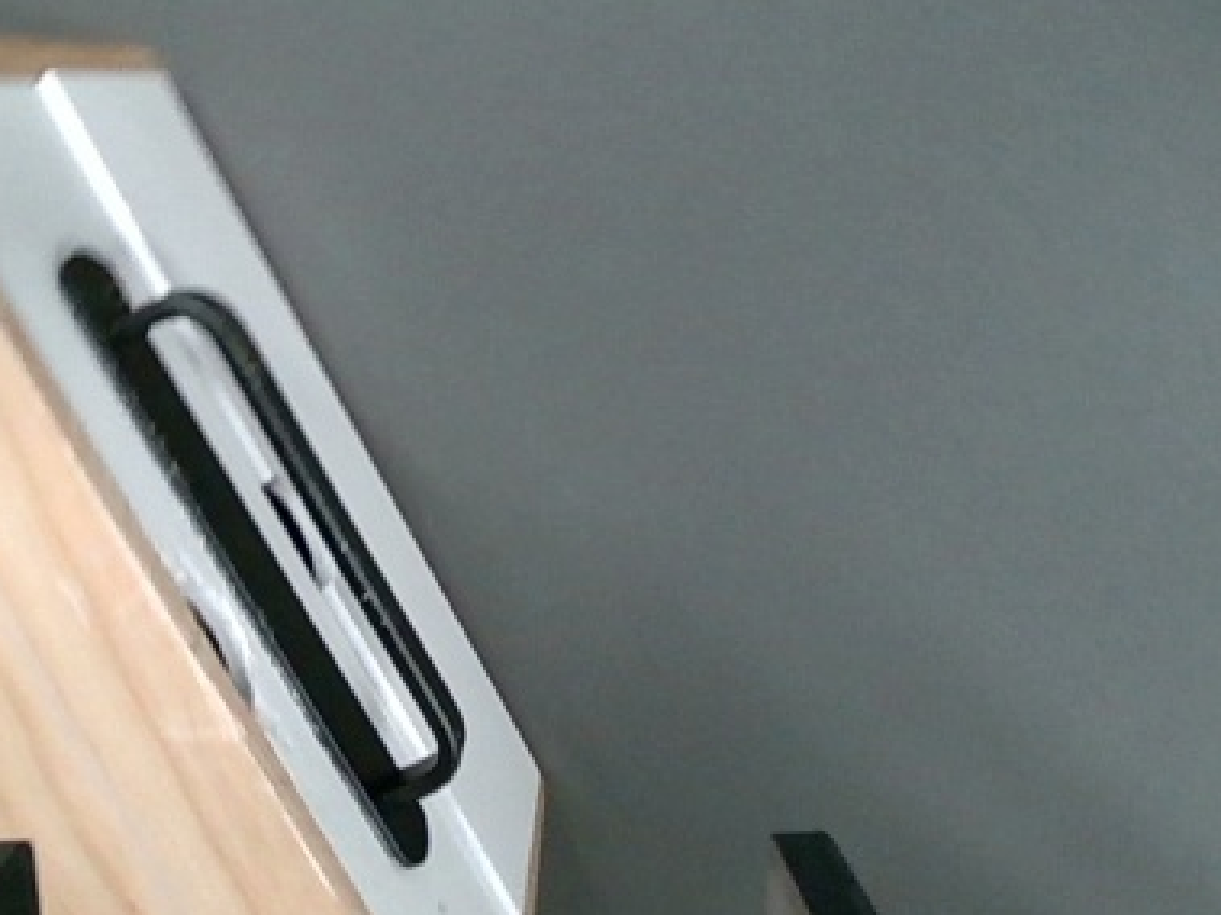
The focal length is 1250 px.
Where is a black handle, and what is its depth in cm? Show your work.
Pixel: (124, 333)
Edges: (151, 305), (431, 794)
Apparent size = sqrt((431 - 151)^2 + (794 - 305)^2) = 563 px
Physical size ≈ 16.5 cm
Depth = focal length * physical size / apparent size = 1250 * 16.5 / 563 = 36.6 cm
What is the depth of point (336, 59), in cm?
47.3
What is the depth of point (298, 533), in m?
0.395
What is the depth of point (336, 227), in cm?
49.1
